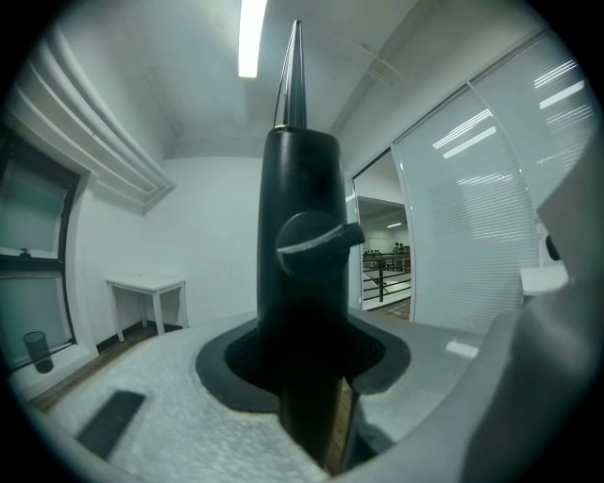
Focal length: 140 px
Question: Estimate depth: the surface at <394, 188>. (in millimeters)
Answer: It's roughly 2825mm from the lens.

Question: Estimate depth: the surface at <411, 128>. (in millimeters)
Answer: It's roughly 1121mm from the lens.

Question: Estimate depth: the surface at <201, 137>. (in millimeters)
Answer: It's roughly 1810mm from the lens.

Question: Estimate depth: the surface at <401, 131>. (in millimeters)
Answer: It's roughly 1226mm from the lens.

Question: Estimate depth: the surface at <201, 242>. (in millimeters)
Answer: It's roughly 1642mm from the lens.

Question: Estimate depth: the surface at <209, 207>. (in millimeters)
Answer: It's roughly 1711mm from the lens.

